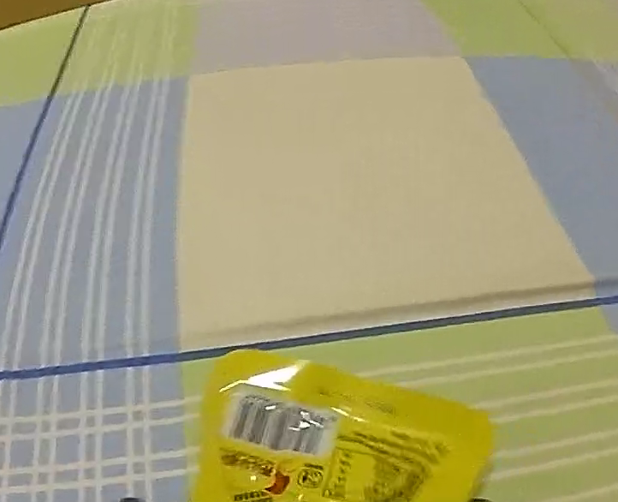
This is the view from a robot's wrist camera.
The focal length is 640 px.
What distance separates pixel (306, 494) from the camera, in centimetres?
14.3 centimetres.
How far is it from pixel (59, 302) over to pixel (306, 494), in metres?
0.111 metres.
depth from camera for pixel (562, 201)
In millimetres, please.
243 millimetres.
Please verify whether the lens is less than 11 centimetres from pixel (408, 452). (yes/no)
No.
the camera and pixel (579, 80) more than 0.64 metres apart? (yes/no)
No.
